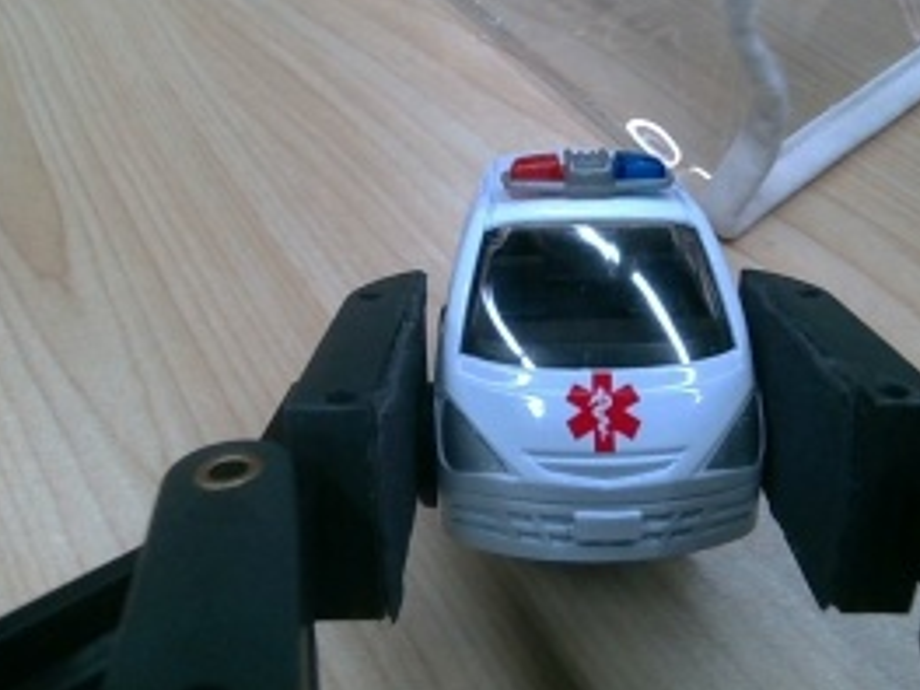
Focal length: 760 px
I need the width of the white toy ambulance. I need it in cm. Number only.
3.4
